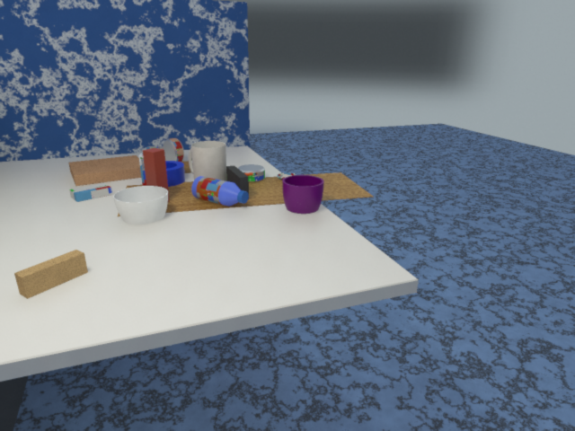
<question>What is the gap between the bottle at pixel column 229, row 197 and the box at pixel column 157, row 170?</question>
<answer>about 2.3 inches</answer>
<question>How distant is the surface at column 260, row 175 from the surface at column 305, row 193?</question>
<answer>about 11.6 inches</answer>
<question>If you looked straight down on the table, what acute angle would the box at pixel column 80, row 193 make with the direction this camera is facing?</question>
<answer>about 47 deg</answer>
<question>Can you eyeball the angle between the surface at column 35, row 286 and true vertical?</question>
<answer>about 0 deg</answer>
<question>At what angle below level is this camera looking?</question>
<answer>about 22 deg</answer>
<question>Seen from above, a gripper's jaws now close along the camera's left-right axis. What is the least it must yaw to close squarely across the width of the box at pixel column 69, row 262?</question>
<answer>about 34 deg</answer>
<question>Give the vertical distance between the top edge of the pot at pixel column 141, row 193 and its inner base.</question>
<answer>about 2.1 inches</answer>
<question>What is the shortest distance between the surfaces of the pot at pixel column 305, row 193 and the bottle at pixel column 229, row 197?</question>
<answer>about 3.3 inches</answer>
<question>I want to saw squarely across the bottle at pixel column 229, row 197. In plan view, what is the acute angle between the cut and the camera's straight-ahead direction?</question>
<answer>about 31 deg</answer>
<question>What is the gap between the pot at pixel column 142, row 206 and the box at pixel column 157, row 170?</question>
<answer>about 0.6 inches</answer>
